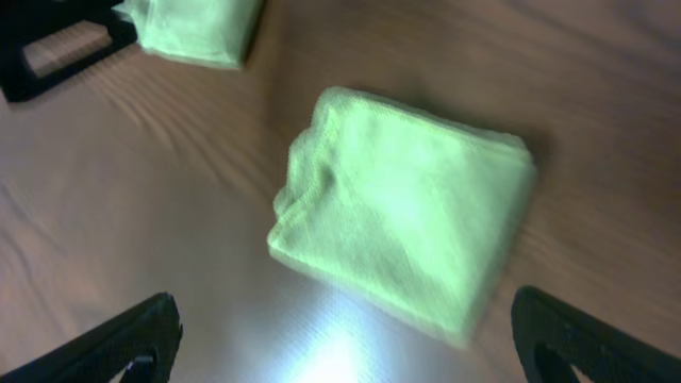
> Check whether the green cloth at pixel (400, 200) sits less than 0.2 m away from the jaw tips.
yes
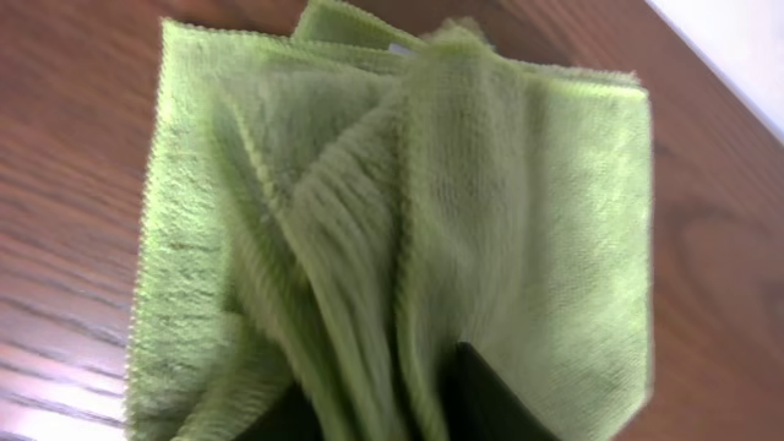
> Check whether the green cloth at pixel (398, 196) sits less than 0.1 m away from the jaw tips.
yes
